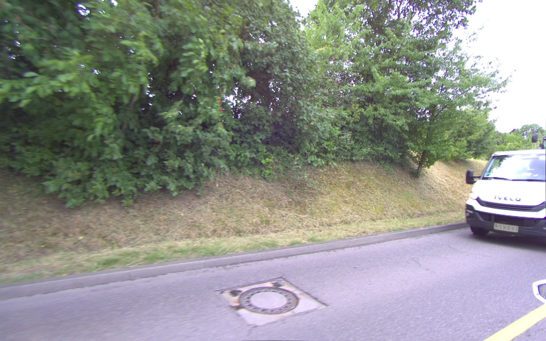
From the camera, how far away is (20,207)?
484 centimetres

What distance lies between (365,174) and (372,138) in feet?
6.46

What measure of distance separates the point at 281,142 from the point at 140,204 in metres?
5.11

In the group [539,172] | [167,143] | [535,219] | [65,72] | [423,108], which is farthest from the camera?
[423,108]

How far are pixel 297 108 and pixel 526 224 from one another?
572 centimetres

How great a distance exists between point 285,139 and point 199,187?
397 cm

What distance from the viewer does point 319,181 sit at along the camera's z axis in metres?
9.00

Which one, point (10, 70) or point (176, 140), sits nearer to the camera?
point (10, 70)

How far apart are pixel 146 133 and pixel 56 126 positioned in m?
1.90

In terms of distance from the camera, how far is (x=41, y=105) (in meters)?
4.94

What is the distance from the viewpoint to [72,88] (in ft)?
11.5

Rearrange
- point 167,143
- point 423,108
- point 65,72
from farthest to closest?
point 423,108
point 167,143
point 65,72

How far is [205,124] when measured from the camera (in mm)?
7536

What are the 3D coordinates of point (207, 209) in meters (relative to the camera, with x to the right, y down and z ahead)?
(-1.55, 0.81, 6.43)

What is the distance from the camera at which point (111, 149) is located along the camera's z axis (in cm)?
490

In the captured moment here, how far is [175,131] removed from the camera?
193 inches

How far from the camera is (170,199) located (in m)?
6.22

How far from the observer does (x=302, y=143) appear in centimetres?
858

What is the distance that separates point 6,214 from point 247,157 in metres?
4.63

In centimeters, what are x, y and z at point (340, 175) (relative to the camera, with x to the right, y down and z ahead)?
(226, 11, 969)

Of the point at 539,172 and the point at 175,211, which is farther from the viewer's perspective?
the point at 539,172

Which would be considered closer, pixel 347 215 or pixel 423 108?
pixel 347 215

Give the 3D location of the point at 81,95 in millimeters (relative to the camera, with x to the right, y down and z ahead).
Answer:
(-2638, -1019, 3823)
